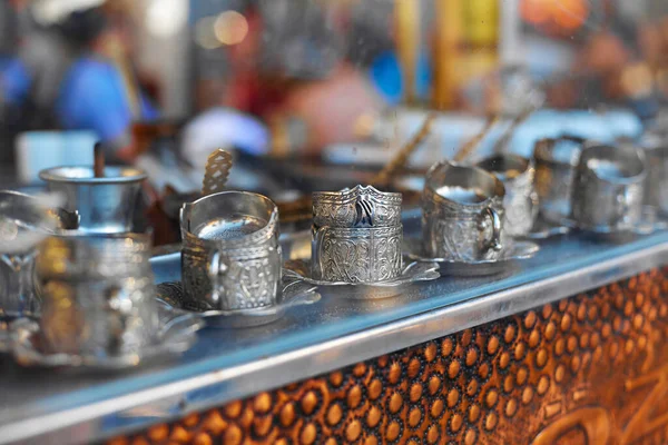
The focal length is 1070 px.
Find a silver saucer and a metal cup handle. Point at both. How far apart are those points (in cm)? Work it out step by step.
Silver saucer: pixel (160, 347), depth ≈ 56.1 cm
Metal cup handle: pixel (217, 280), depth ≈ 60.9 cm
Gap in the image plane ≈ 4.1 cm
Depth gap = 60.9 − 56.1 = 4.8 cm
Total distance = √(gap in the image plane² + depth gap²) = √(4.1² + 4.8²) = 6.3 cm
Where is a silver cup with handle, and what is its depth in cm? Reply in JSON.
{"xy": [231, 250], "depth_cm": 60.6}
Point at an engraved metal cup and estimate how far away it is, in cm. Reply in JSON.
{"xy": [97, 294], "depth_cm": 55.1}
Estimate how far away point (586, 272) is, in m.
0.773
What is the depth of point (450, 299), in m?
0.681
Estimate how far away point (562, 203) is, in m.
0.896
